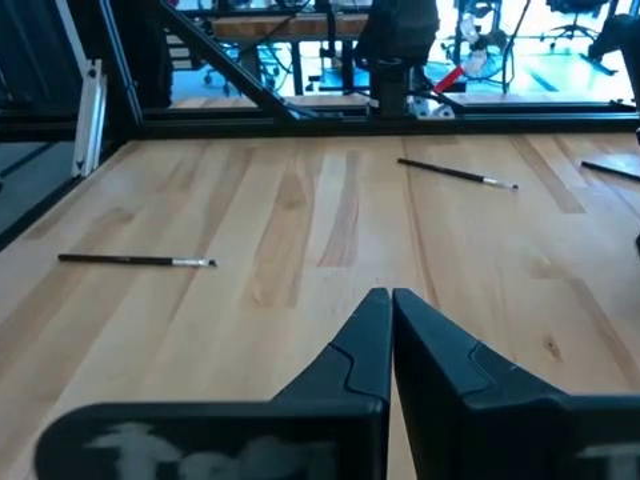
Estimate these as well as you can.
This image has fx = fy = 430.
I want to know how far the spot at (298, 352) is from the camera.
It's 28.7 cm away.
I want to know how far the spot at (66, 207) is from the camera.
It's 47.1 cm away.
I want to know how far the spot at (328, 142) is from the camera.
It's 57.3 cm away.
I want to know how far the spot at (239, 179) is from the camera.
It's 49.9 cm away.
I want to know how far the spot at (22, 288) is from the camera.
It's 36.3 cm away.
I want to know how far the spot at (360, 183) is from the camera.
It's 47.2 cm away.
